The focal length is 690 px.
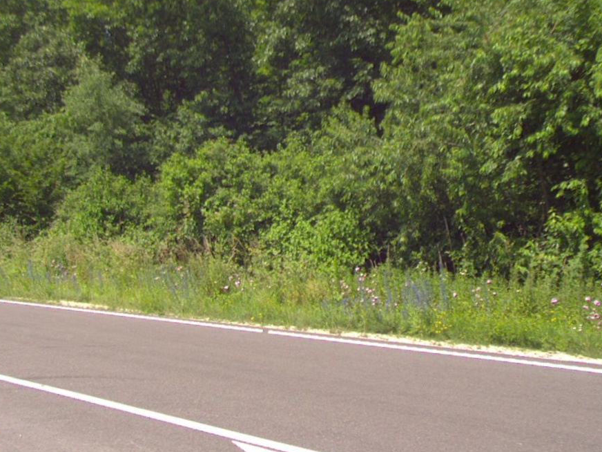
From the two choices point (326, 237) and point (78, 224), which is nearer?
point (326, 237)

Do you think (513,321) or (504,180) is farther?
(504,180)

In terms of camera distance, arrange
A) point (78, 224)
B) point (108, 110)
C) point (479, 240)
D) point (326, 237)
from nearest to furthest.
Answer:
point (479, 240) → point (326, 237) → point (78, 224) → point (108, 110)

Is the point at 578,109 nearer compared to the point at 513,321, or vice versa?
the point at 513,321

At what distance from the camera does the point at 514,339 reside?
29.0ft

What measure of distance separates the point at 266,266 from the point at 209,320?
505 centimetres

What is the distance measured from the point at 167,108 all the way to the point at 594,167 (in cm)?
3506

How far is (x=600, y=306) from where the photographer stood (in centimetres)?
969

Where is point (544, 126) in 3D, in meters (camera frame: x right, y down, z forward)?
(4.26, -1.71, 12.50)

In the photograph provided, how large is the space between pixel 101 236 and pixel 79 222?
1314 millimetres

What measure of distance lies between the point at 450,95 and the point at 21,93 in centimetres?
2385

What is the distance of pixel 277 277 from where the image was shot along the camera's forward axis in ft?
44.6

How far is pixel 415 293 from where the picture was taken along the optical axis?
10383mm

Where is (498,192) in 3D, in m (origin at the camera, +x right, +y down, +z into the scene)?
(3.61, -0.61, 13.06)

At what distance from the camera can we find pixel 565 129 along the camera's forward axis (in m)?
12.0

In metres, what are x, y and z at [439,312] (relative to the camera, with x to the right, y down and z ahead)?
(1.90, 1.17, 9.77)

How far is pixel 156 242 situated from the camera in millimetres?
19522

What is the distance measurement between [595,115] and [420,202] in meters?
3.34

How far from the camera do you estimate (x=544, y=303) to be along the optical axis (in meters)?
10.1

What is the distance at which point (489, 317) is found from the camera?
33.7ft

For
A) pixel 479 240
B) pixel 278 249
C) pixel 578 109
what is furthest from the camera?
pixel 278 249

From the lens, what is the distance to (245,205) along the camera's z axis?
1711cm

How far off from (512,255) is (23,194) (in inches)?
699
